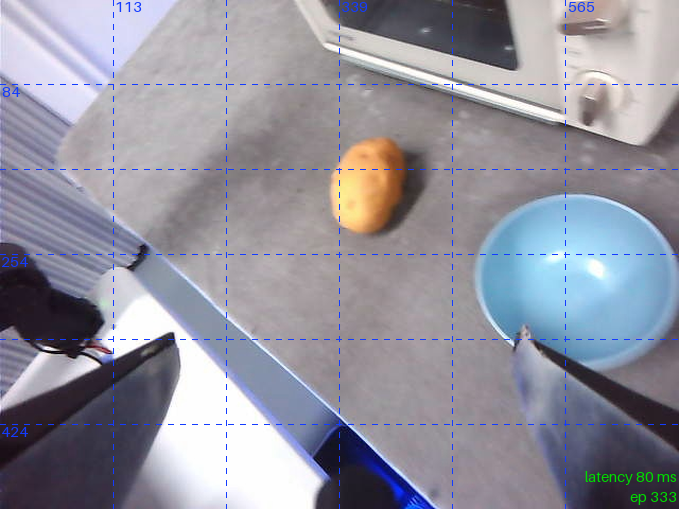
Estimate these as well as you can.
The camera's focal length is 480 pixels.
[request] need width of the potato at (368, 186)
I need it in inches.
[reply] 3
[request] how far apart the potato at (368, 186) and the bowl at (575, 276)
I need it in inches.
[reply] 7
